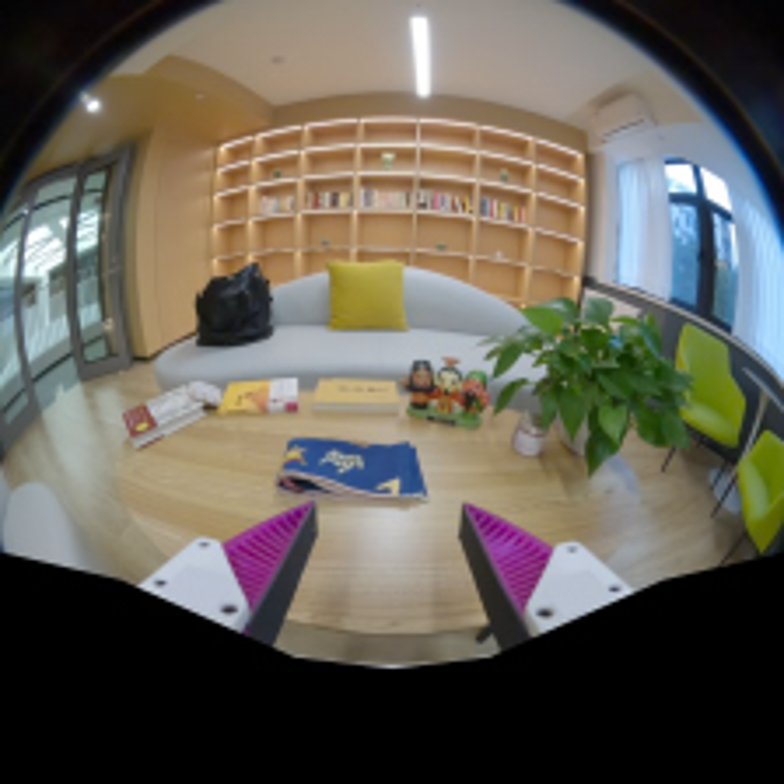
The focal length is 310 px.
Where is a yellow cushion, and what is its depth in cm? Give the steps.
Location: (362, 295)
Opposite edges: (329, 298), (402, 293)
Apparent size = √((402 − 329)² + (298 − 293)²) = 73 px
Physical size ≈ 38.0 cm
Distance from the camera = focal length × physical size / apparent size = 310 × 38.0 / 73 = 161.4 cm
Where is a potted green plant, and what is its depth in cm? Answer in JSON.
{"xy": [607, 376], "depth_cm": 41.1}
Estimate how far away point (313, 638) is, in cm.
56.4
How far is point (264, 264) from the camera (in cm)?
286.8
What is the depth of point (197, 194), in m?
2.06
